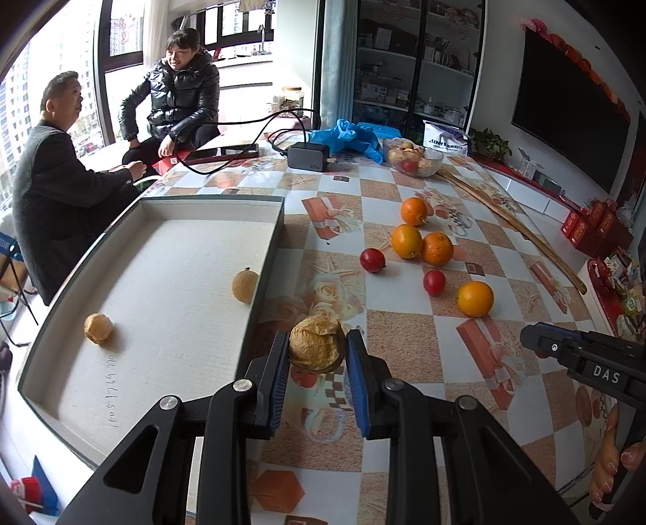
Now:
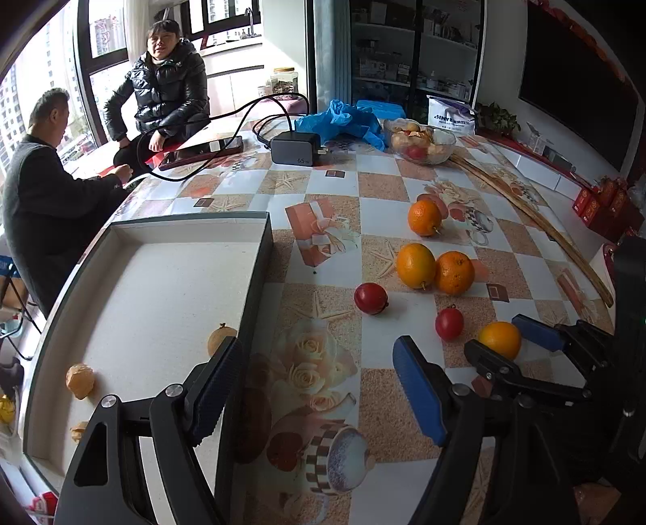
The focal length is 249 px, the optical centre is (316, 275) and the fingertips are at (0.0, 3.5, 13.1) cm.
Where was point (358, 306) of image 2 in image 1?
[363, 266]
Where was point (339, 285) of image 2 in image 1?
[347, 253]
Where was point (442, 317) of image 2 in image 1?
[428, 276]
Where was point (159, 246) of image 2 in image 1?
[183, 221]
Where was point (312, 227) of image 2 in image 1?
[324, 214]
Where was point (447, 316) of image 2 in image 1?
[433, 275]
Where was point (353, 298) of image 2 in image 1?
[359, 260]
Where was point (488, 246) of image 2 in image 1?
[467, 237]
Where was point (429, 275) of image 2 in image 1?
[417, 247]
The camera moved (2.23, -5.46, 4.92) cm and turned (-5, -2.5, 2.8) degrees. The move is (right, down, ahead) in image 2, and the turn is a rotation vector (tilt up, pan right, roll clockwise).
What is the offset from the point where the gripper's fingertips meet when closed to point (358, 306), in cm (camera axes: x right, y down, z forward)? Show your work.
In image 1: (363, 266)
Lens distortion: small
Without the rotation = (363, 266) rotated by (5, 2.5, -2.8) degrees = (374, 241)
Parallax in y = 241 - 306 = -65 px
Pixels from centre = 241 - 275 = -34 px
Depth = (focal length * move down - pixels from centre * move ahead) / parallax = (249 * (-5.46) - (-34) * 4.92) / (-65) = (-1359.54 - (-167.28)) / (-65) = -1192.26 / (-65) = 18.3 cm
Right of the camera = (x - centre x) * depth / focal length = (358 - 316) * 18.3 / 249 = 3.1 cm
Down from the camera = (y - centre y) * depth / focal length = (306 - 275) * 18.3 / 249 = 2.3 cm
From the fingertips = (right, down, depth) - fingertips = (3.1, 2.3, 18.3) - (0.0, 3.5, 13.1) = (3.1, -1.2, 5.2) cm
Would the fingertips close on that exact spot? no
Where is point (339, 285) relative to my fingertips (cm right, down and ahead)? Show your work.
In image 1: (347, 253)
Lens distortion: small
Without the rotation = (347, 253) rotated by (5, 2.5, -2.8) degrees = (357, 229)
Parallax in y = 229 - 285 = -56 px
Pixels from centre = 229 - 275 = -46 px
Depth = (focal length * move down - pixels from centre * move ahead) / parallax = (249 * (-5.46) - (-46) * 4.92) / (-56) = (-1359.54 - (-226.32)) / (-56) = -1133.22 / (-56) = 20.2 cm
Right of the camera = (x - centre x) * depth / focal length = (339 - 316) * 20.2 / 249 = 1.9 cm
Down from the camera = (y - centre y) * depth / focal length = (285 - 275) * 20.2 / 249 = 0.8 cm
From the fingertips = (right, down, depth) - fingertips = (1.9, 0.8, 20.2) - (0.0, 3.5, 13.1) = (1.9, -2.7, 7.1) cm
Would the fingertips close on that exact spot? no
